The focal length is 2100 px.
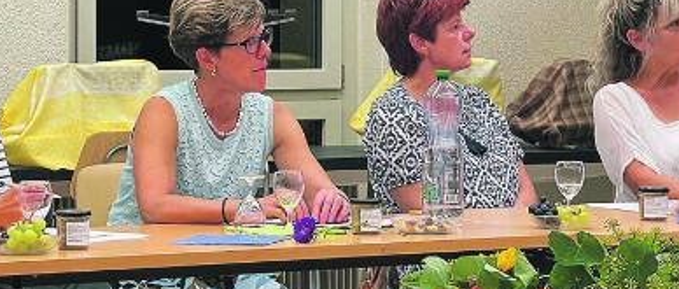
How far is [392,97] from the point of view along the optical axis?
5579 mm

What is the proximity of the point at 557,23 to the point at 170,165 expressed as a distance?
10.6ft

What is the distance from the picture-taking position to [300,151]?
533cm

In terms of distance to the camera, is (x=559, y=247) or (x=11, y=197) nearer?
(x=559, y=247)

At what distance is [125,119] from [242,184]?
1723 mm

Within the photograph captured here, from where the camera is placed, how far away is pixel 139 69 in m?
6.92

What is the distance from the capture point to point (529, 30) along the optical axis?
794 cm

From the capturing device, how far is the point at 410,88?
5.65 metres

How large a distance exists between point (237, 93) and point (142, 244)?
807 millimetres

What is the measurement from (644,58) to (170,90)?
1.48m

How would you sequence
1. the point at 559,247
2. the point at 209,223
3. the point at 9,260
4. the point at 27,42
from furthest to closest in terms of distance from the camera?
the point at 27,42 → the point at 209,223 → the point at 9,260 → the point at 559,247

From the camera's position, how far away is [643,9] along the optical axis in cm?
593

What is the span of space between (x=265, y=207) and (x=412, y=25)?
38.5 inches

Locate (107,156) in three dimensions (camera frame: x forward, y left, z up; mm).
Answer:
(6256, 693, -37)

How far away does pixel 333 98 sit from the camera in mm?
7754

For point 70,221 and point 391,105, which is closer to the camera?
point 70,221

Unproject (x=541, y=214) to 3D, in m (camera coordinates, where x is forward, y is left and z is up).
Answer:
(5.10, -0.49, -0.17)

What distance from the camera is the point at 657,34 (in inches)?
232

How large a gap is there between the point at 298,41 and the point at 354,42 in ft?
0.69

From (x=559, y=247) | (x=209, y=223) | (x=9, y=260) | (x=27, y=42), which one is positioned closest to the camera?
(x=559, y=247)

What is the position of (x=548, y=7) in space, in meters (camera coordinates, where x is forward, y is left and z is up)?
(7.99, -0.79, 0.52)

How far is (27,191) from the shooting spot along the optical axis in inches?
174

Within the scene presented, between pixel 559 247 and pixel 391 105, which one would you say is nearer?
pixel 559 247
